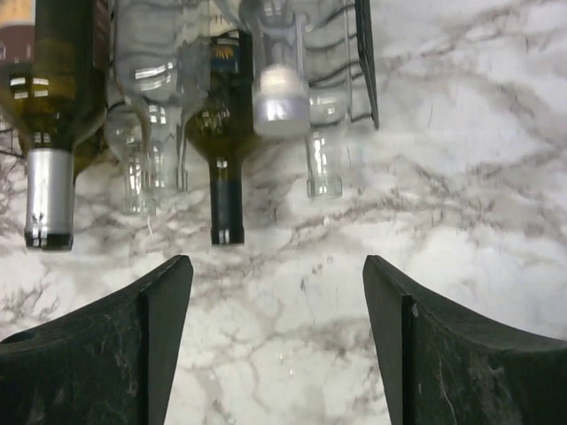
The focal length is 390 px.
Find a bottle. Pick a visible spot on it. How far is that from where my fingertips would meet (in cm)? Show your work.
Where the fingertips would meet: pixel (279, 263), depth ~ 14.9 cm
Bottle: pixel (219, 128), depth ~ 32.8 cm
Forward = object depth - fingertip depth = 32.8 - 14.9 = 17.9 cm
Right of the fingertips ~ -5.7 cm
Down from the fingertips ~ -9.2 cm
Straight-line distance = sqrt(forward**2 + right**2 + down**2) = sqrt(17.9**2 + (-5.7)**2 + (-9.2)**2) = 20.9 cm
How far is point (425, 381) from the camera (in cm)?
8.3
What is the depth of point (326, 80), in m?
0.38
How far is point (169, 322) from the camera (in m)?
0.12
